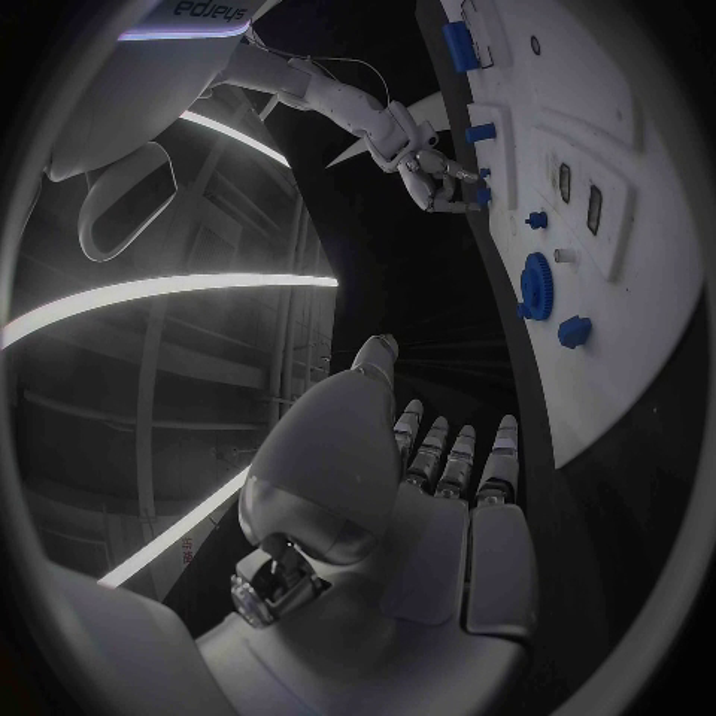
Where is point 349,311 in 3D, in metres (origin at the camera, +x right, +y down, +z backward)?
(-0.086, -0.307, -1.609)

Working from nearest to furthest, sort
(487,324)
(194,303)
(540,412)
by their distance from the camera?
1. (540,412)
2. (487,324)
3. (194,303)

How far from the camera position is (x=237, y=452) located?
208.1 centimetres

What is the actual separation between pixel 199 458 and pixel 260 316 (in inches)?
63.48

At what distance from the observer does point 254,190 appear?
7.205ft

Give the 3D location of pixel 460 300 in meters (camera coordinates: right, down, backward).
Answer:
(0.580, -0.274, -1.094)

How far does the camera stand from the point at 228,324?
6.863ft

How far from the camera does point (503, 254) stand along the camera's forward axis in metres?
0.279

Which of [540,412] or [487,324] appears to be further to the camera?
[487,324]

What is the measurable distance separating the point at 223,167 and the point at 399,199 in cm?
226.5

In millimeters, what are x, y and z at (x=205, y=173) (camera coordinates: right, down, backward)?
(-1569, -1500, -1373)

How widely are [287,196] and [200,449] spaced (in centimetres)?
312.3

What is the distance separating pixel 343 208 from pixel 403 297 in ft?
2.354

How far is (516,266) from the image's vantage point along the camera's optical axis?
8.96 inches

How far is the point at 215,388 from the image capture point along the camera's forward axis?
6.575 ft

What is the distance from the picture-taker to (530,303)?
0.169 meters

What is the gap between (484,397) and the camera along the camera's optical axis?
0.787 meters

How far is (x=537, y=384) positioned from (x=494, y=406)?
616mm

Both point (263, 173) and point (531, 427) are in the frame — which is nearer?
point (531, 427)

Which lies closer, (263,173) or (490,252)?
(490,252)

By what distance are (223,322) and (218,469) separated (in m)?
1.382

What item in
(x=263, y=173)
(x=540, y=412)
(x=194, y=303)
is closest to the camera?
(x=540, y=412)

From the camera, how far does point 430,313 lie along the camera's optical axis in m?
1.183
